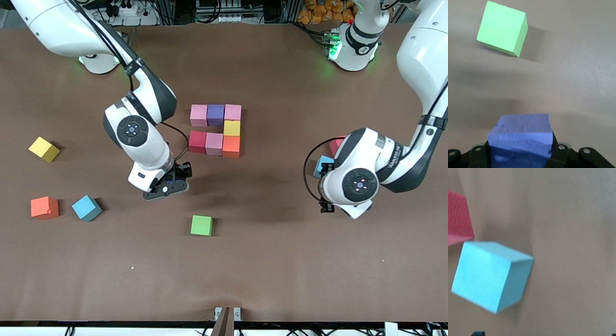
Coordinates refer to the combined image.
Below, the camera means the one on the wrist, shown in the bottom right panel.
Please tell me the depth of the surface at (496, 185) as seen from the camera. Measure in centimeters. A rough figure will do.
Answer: about 30 centimetres
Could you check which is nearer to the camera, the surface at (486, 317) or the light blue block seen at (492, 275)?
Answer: the light blue block seen at (492, 275)
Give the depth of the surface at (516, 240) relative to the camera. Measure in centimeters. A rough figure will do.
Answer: about 29 centimetres
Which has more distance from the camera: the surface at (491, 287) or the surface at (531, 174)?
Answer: the surface at (531, 174)
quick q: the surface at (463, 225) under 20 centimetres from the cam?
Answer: nope
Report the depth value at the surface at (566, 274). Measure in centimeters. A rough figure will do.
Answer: about 26 centimetres
